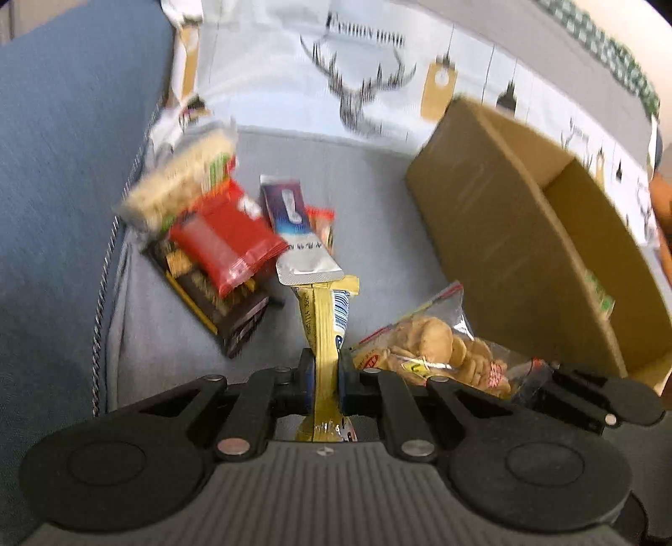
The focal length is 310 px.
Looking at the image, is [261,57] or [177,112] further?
[261,57]

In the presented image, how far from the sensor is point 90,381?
0.13m

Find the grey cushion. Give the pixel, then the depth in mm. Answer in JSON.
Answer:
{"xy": [167, 336], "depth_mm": 193}

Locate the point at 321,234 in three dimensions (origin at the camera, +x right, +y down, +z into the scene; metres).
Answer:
(-0.005, -0.040, 0.266)

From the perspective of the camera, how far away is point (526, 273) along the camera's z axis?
20.4 centimetres

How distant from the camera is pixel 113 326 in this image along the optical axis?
174 millimetres

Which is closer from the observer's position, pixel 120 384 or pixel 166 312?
pixel 120 384

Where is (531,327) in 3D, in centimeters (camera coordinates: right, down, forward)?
(15.6, 3.5, 19.9)

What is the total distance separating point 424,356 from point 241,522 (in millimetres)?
125

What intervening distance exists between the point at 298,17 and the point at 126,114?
12.90 inches

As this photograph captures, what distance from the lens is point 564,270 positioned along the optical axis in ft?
0.56

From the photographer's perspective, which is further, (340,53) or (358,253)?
(340,53)

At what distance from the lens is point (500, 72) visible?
438 mm

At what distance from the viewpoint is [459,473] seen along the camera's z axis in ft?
0.16

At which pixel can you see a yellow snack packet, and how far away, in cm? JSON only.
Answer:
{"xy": [325, 318], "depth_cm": 15.0}

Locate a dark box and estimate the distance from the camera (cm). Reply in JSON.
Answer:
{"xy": [222, 303], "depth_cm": 20.1}

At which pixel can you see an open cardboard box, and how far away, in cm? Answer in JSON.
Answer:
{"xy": [524, 234], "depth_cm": 20.4}

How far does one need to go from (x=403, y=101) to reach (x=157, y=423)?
54.1cm

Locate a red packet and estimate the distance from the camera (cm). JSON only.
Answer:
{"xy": [227, 243], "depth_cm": 20.7}

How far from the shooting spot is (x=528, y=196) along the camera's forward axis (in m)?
0.20

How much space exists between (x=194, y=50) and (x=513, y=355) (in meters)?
0.44

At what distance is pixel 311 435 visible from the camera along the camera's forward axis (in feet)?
0.40
